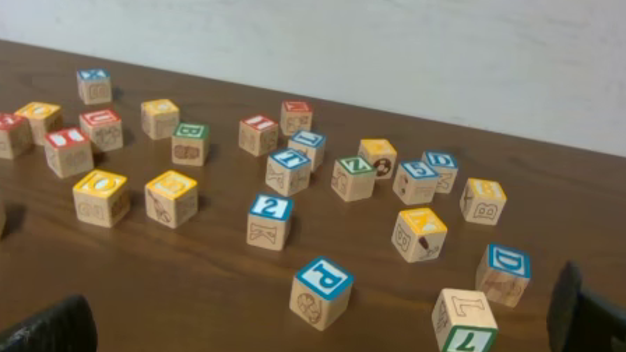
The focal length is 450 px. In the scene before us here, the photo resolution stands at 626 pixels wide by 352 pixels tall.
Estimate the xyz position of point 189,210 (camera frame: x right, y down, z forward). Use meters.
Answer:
(-0.101, 0.028, 0.374)

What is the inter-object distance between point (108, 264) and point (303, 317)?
0.475 feet

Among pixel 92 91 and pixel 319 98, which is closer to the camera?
pixel 92 91

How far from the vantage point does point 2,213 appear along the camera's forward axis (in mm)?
338

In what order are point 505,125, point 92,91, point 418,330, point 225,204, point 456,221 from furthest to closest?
point 505,125 → point 92,91 → point 456,221 → point 225,204 → point 418,330

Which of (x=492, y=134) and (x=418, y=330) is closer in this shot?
(x=418, y=330)

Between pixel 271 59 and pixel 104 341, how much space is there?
42.9 centimetres

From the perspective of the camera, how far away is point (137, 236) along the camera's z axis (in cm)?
35.3

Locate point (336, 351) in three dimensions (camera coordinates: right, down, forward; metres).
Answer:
(0.015, 0.112, 0.290)

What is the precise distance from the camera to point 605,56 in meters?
0.54

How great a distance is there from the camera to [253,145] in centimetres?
47.3

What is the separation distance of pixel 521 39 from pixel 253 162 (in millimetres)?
363

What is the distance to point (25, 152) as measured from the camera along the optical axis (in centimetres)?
42.6

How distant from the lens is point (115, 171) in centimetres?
42.2

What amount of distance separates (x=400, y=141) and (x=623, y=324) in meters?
0.49

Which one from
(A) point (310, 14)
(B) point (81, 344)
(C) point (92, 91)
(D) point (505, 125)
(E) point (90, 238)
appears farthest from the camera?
(D) point (505, 125)

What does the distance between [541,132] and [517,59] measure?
111 millimetres

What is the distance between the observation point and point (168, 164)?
1.452 ft

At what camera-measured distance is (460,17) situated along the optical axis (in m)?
0.55

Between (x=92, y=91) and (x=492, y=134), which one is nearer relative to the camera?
(x=92, y=91)

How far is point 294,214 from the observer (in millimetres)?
403

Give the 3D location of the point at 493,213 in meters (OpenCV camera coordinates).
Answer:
(0.170, 0.035, 0.423)

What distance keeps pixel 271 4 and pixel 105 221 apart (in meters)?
0.35
